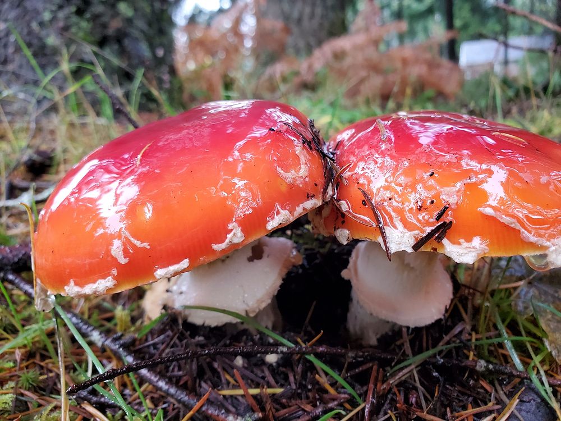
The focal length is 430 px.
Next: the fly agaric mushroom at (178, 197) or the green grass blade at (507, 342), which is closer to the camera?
the fly agaric mushroom
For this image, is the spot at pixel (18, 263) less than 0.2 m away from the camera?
no
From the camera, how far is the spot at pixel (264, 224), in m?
~0.161 m
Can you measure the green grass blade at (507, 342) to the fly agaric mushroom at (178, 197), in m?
~0.168 m
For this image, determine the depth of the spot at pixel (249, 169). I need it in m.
~0.164 m
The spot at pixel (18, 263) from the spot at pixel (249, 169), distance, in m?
~0.158 m
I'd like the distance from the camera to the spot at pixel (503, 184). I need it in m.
~0.156 m
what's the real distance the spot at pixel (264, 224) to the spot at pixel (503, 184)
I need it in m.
~0.088 m
